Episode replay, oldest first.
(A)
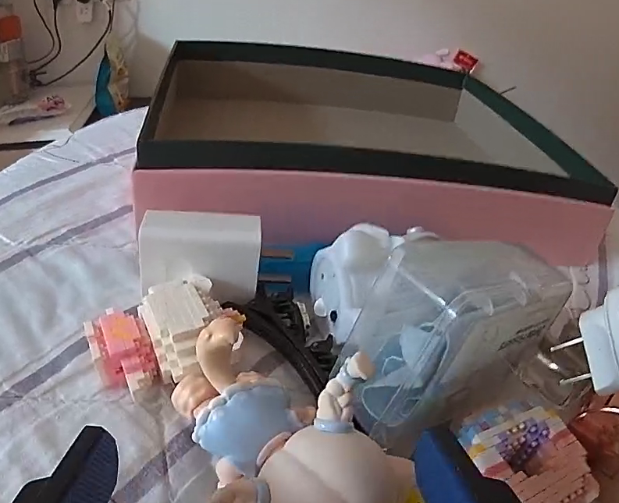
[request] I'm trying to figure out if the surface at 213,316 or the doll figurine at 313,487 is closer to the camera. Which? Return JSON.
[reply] {"result": "doll figurine at 313,487"}
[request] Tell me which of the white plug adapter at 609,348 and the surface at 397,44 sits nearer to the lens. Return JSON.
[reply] {"result": "white plug adapter at 609,348"}
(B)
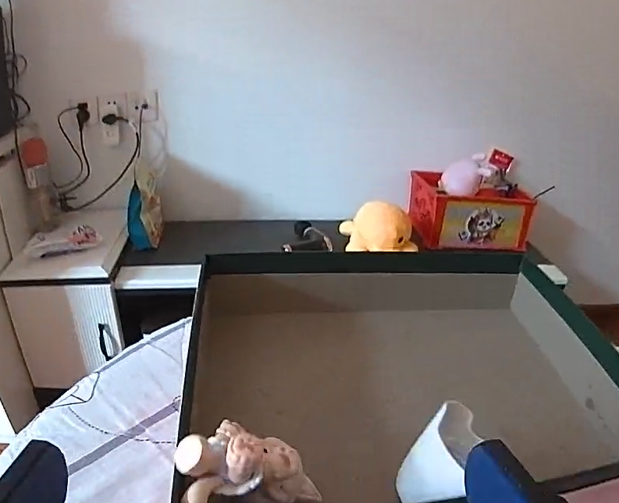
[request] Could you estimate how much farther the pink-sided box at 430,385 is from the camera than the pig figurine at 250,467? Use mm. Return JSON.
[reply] {"result_mm": 140}
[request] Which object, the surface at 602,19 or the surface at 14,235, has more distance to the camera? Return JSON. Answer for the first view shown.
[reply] {"result": "surface at 602,19"}
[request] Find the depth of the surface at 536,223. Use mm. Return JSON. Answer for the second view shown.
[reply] {"result_mm": 1541}
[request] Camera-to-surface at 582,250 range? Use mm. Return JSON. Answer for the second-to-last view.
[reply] {"result_mm": 278}
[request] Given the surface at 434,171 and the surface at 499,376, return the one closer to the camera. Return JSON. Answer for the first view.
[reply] {"result": "surface at 499,376"}
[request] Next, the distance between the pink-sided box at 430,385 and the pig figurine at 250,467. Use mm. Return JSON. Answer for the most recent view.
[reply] {"result_mm": 177}
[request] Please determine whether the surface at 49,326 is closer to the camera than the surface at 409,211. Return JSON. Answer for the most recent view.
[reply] {"result": true}
